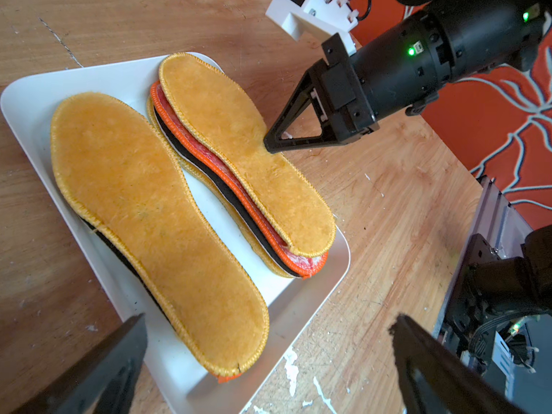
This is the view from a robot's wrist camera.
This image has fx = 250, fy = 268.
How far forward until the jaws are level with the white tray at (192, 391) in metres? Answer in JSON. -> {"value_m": 0.033}
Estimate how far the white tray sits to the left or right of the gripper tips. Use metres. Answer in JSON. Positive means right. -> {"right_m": -0.053}
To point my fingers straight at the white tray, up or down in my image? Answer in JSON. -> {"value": "down"}
